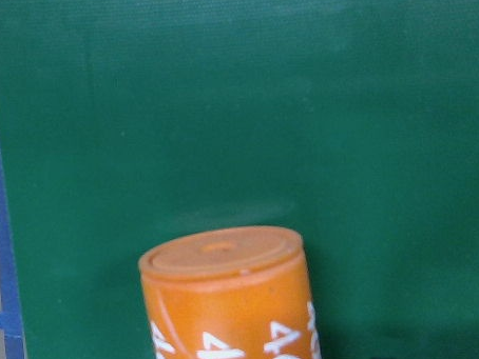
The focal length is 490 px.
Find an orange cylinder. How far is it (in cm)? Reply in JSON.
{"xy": [226, 292], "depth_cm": 11.9}
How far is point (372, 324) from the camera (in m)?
0.152
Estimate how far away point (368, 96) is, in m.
0.140
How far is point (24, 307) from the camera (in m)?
0.165
